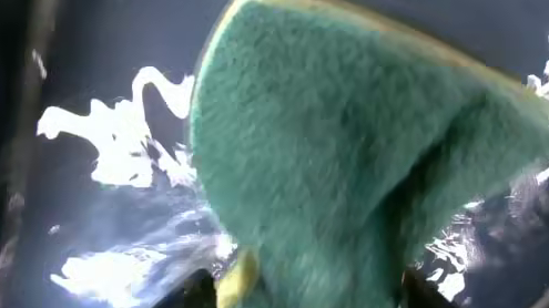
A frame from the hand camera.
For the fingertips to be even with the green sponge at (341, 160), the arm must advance 0.008 meters.
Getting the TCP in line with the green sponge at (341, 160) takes 0.008 meters right and 0.034 meters up.
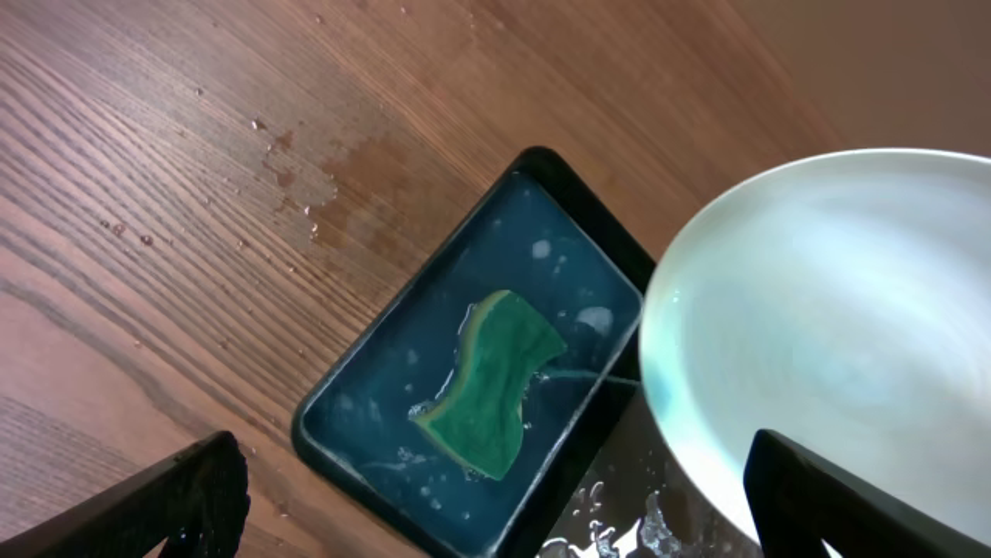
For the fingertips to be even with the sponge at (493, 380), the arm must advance 0.229 meters.
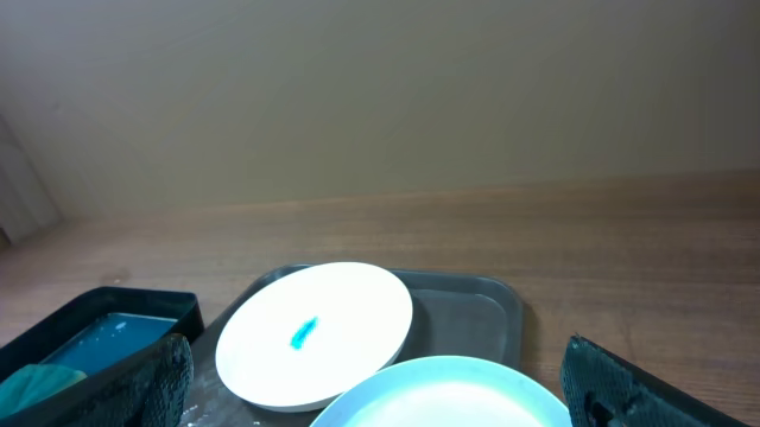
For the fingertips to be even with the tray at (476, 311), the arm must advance 0.219 meters.
